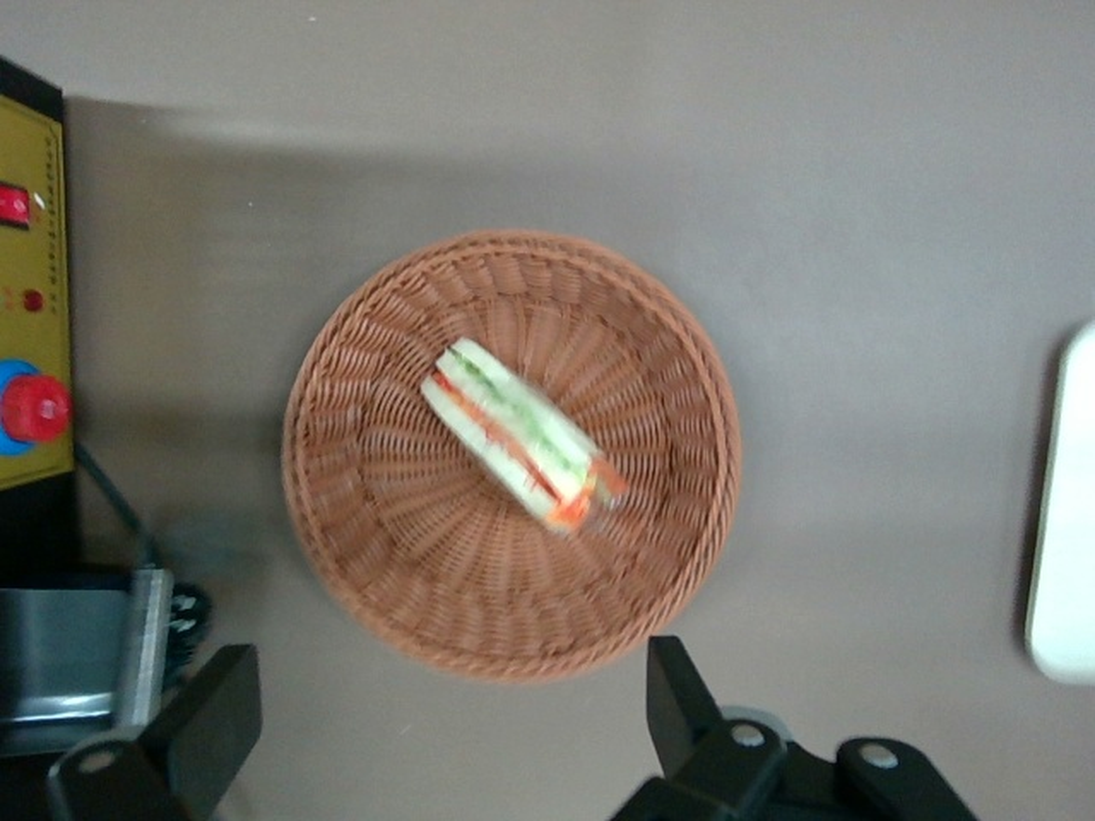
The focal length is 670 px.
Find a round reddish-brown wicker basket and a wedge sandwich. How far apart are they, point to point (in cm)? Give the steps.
Round reddish-brown wicker basket: pixel (375, 565), depth ≈ 45.9 cm
Wedge sandwich: pixel (519, 435), depth ≈ 37.4 cm
Gap in the image plane ≈ 13.9 cm
Depth gap = 45.9 − 37.4 = 8.5 cm
Distance = √(gap in the image plane² + depth gap²) = √(13.9² + 8.5²) = 16.3 cm
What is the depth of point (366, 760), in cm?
50.4
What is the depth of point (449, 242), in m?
0.406
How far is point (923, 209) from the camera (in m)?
0.467
